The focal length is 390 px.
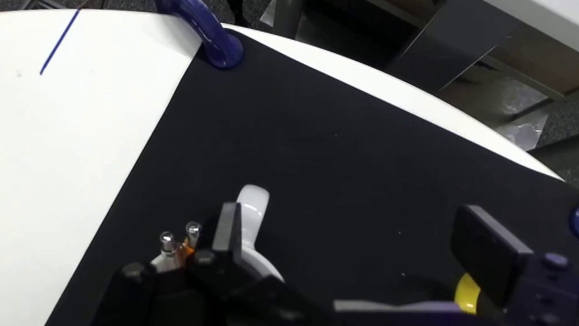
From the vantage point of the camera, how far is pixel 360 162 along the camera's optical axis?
1.043 ft

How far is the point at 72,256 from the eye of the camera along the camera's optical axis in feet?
0.909

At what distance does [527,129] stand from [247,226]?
2.537ft

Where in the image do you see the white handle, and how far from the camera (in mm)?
(252,209), 217 mm

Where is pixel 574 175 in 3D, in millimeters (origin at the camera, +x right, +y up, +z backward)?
(820, -36, -1164)

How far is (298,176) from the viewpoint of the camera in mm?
309

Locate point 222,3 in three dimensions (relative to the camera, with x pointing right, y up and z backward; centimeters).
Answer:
(-19.6, 46.8, -113.5)

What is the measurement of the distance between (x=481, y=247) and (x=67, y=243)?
0.889ft

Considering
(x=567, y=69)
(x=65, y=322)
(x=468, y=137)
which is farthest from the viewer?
(x=567, y=69)

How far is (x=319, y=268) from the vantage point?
296 millimetres

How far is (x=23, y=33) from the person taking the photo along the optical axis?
0.309m

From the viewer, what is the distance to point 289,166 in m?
0.310

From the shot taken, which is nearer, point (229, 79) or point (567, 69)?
point (229, 79)

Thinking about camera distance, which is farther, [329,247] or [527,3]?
[527,3]

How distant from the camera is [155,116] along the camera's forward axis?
0.306m

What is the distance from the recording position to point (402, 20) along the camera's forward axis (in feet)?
2.389

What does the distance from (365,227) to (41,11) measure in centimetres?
31.8

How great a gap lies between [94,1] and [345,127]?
1068mm
